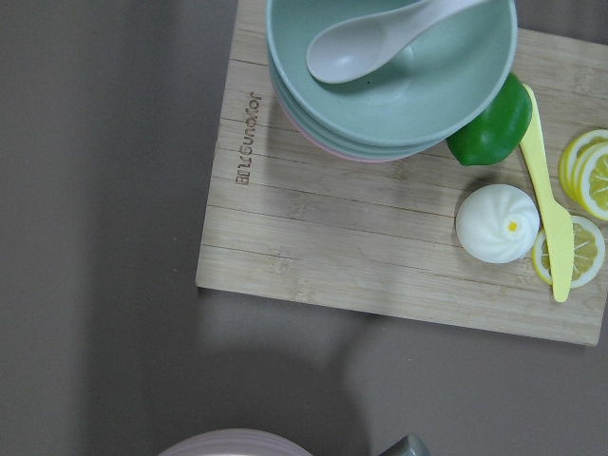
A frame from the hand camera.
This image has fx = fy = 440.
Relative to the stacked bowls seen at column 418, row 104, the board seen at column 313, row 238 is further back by 6.7 cm.
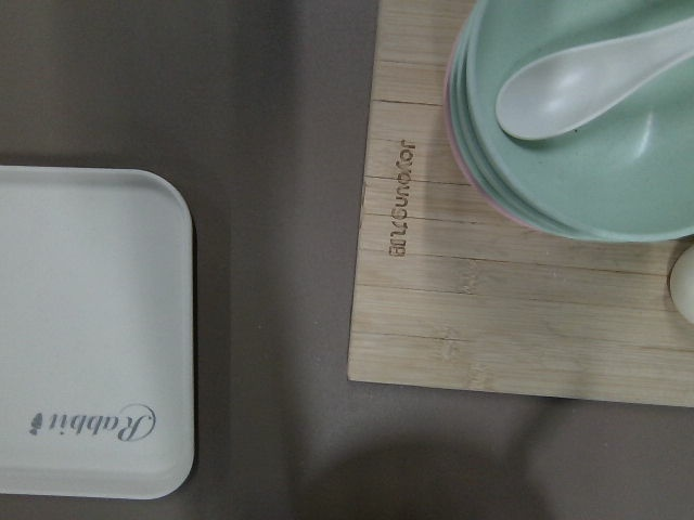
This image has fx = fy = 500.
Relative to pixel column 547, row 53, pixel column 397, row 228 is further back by 6.6 cm.
